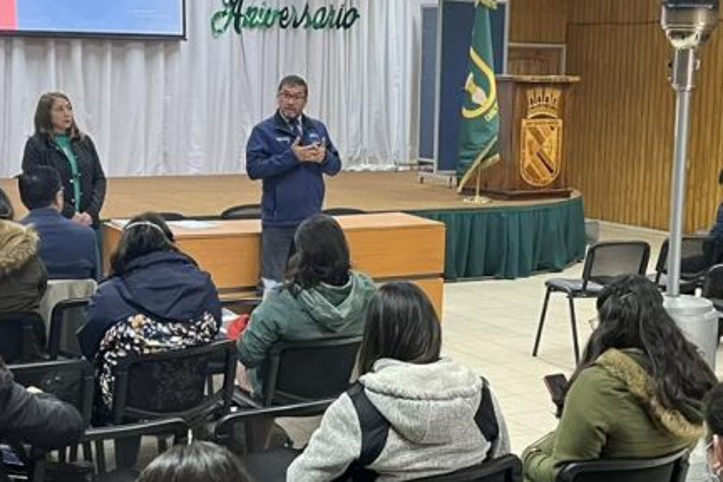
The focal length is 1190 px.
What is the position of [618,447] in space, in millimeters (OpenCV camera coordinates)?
(691, 556, 3165)

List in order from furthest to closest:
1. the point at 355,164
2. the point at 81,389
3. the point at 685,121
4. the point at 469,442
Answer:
1. the point at 355,164
2. the point at 685,121
3. the point at 81,389
4. the point at 469,442

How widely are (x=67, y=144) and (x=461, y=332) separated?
2875mm

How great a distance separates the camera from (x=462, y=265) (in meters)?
9.85

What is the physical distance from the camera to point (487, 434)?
3.02 meters

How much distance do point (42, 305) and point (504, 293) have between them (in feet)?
17.3

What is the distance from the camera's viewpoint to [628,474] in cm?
316

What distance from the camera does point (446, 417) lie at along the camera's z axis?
287 cm

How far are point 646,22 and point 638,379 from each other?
10.6 m

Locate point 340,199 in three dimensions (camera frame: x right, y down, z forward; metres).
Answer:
(-0.18, -0.36, 10.59)

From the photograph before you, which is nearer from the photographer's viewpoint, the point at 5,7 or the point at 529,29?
the point at 5,7

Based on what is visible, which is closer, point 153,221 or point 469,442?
point 469,442

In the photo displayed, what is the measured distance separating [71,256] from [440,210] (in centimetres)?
499

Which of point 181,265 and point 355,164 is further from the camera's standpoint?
point 355,164

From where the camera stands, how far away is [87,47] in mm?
11549

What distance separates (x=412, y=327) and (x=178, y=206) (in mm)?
6903

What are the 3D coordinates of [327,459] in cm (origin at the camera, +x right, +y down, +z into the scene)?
(-8, 53, 287)

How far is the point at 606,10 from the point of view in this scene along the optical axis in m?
13.7

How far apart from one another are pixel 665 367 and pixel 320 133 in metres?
3.93

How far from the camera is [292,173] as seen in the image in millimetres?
6706

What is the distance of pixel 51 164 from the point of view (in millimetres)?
6558

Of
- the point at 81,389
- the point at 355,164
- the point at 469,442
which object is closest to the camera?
the point at 469,442

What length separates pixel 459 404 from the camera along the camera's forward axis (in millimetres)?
2895
